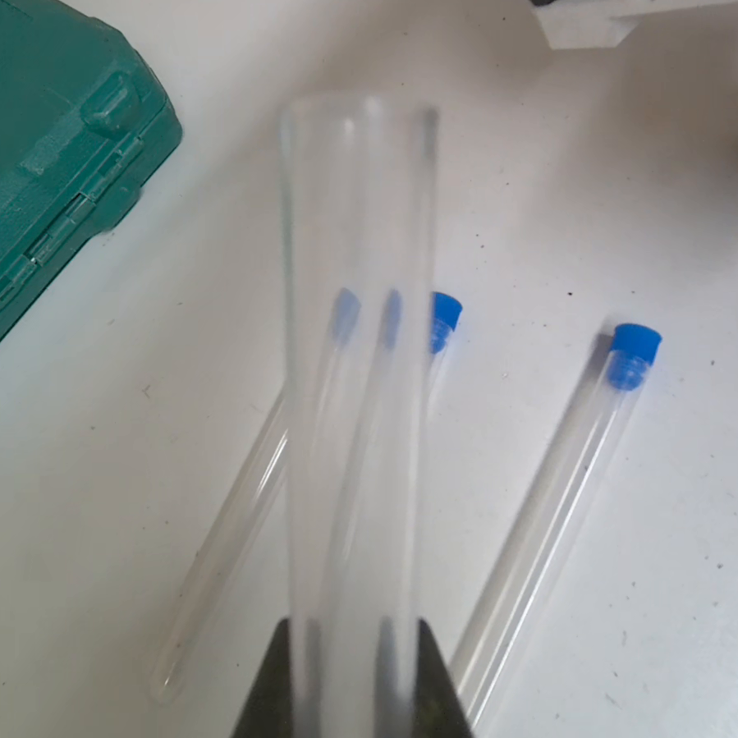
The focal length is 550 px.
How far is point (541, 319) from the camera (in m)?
0.221
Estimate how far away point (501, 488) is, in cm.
20.2
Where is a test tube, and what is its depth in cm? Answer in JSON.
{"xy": [538, 545], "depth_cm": 19.3}
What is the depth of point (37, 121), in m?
0.241
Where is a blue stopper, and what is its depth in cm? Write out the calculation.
Pixel: (637, 343)
Endpoints: (621, 389), (641, 325)
Apparent size = sqrt((641 - 621)**2 + (389 - 325)**2) = 67 px
True size ~ 2.3 cm
Distance from the camera = focal length * true size / apparent size = 550 * 2.3 / 67 = 18.9 cm
